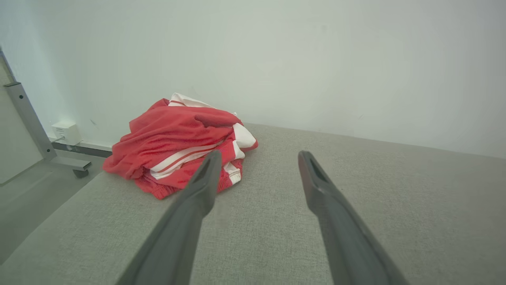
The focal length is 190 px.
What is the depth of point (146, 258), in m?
0.06
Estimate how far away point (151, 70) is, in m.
0.65
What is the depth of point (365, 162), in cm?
37.3
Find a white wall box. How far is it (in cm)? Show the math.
Location: (65, 133)
Edges: (61, 121), (72, 145)
Size in pixels = sqrt((72 - 61)**2 + (145 - 121)**2) = 26 px
True size ~ 11.1 cm
Distance = focal length * true size / size in pixels = 190 * 11.1 / 26 = 81.1 cm
